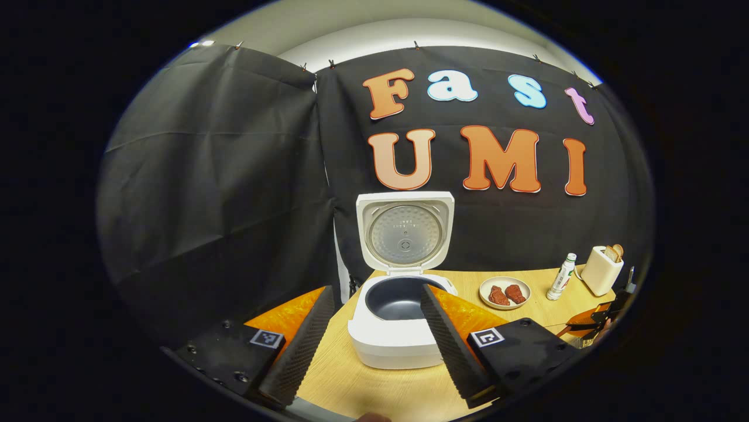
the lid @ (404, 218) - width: 23 centimetres.
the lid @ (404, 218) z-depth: 45 centimetres.
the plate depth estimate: 54 centimetres.
